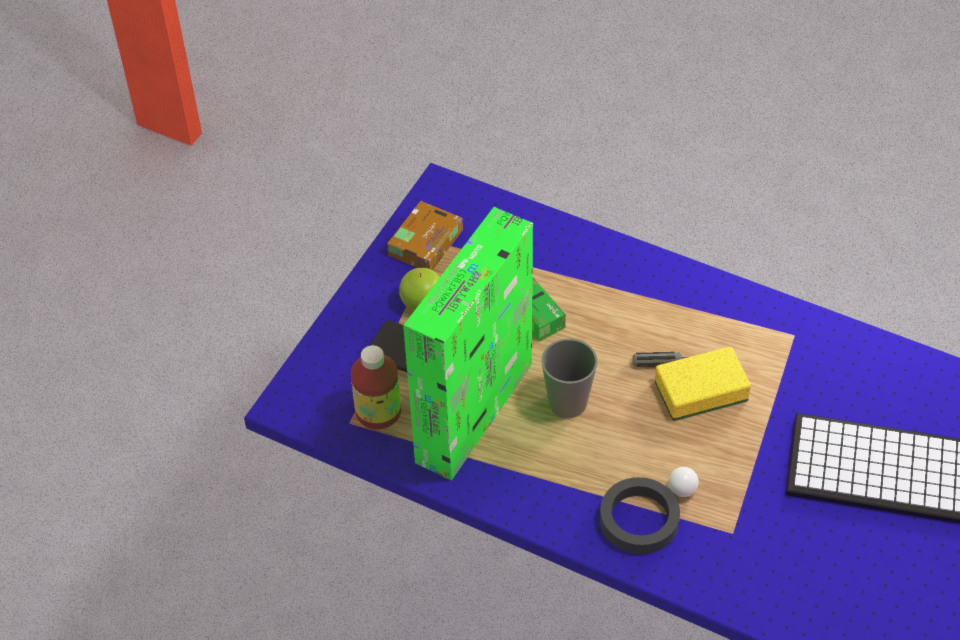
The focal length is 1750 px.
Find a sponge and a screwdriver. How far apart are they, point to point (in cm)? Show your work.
Sponge: pixel (702, 383), depth ≈ 240.9 cm
Screwdriver: pixel (655, 358), depth ≈ 246.0 cm
Difference in the image plane ≈ 6.8 cm
Depth difference = 246.0 - 240.9 = 5.1 cm
Total distance = sqrt(difference in the image plane^2 + depth difference^2) = sqrt(6.8^2 + 5.1^2) = 8.5 cm
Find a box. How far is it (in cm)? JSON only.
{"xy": [425, 236], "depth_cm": 259.6}
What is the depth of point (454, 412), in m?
2.26
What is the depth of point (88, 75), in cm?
402.4
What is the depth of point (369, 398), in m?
2.36
